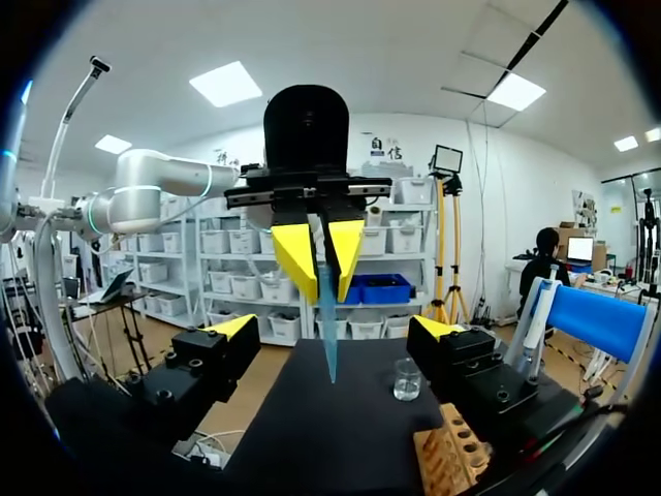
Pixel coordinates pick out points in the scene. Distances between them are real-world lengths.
What is the Euclidean distance between the spot at pixel x=178, y=258 and the spot at pixel x=514, y=219? A rough figure will do. Say it as you would aloud.
Four hundred sixty-eight centimetres
What distance separates the spot at pixel x=514, y=219 from the camera? A rough figure will do. Say it as you would aloud.
Two hundred fifteen centimetres
The spot at pixel x=207, y=151 is how far from the camera? A rough figure will do. Say it as you would aloud.
Two hundred fifty-five centimetres
